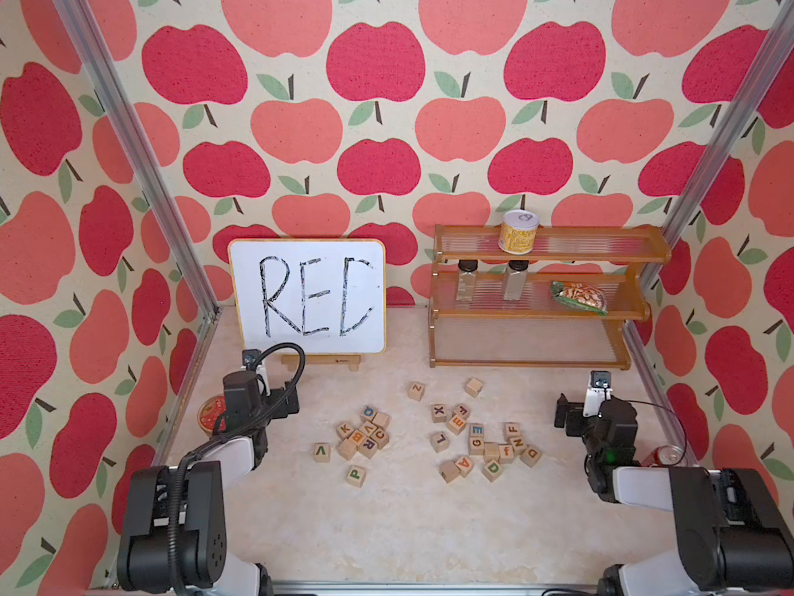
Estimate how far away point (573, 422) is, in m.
0.84
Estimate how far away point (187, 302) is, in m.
1.20
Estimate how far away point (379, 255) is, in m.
0.96
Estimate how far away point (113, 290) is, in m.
0.85
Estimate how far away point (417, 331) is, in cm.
117.7
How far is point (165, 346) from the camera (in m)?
1.04
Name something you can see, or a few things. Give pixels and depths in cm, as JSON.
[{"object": "plain wooden block near A", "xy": [448, 471], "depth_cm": 90.9}, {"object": "wooden two-tier shelf", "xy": [579, 272], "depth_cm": 117.1}, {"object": "wooden block letter P", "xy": [355, 476], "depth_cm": 88.9}, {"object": "green snack packet", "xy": [585, 297], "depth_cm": 96.5}]
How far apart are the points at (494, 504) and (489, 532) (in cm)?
5.8
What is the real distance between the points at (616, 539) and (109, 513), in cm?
97.6
